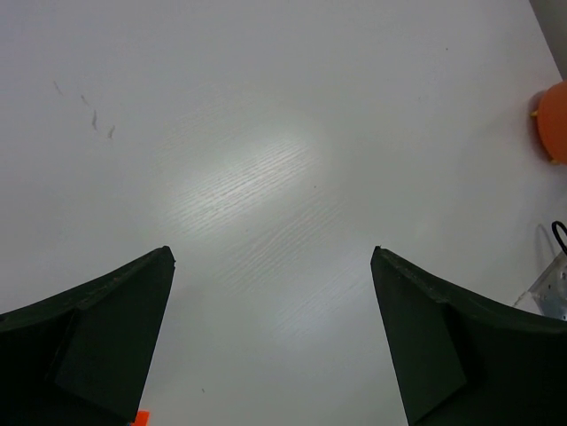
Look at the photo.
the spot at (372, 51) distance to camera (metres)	0.462
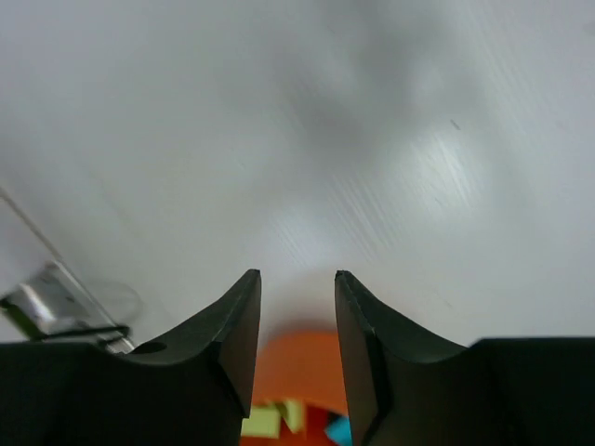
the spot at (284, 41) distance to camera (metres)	0.252
